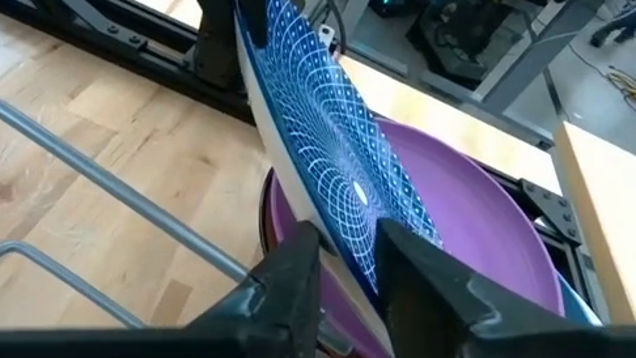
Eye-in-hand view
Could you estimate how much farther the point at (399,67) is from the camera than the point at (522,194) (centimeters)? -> 169cm
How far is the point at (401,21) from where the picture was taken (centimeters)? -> 251cm
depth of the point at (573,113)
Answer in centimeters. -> 265cm
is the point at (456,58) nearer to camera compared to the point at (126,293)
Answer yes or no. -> No
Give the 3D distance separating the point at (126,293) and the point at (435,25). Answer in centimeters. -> 237cm
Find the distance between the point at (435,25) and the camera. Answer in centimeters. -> 232cm
